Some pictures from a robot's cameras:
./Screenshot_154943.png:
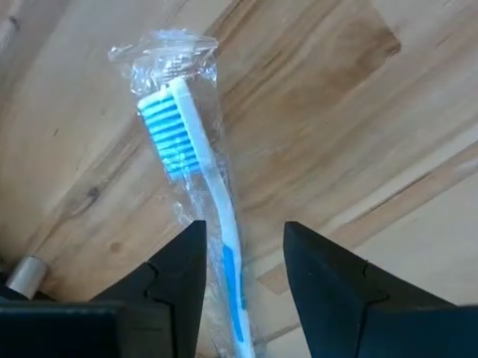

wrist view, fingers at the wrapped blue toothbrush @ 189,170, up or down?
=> Up
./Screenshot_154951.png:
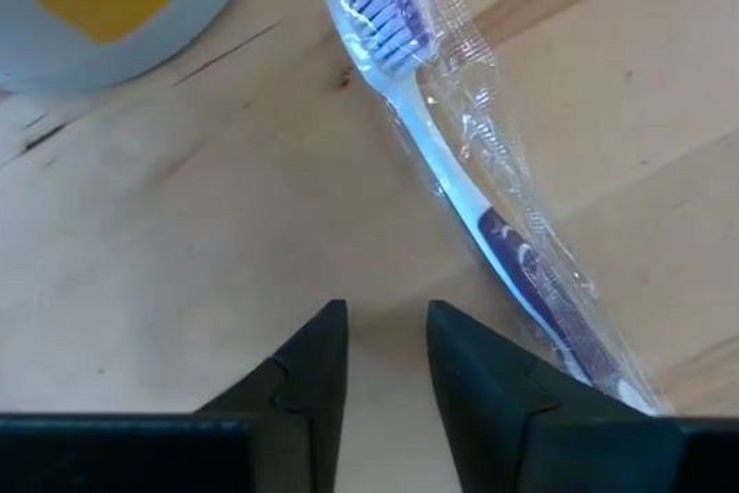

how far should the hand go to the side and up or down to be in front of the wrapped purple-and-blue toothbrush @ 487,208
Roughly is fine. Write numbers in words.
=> Right by two centimetres and up by three centimetres
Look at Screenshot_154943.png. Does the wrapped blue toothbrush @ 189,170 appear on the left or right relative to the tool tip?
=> Left
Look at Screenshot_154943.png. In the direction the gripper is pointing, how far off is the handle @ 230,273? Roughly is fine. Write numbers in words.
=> Two centimetres
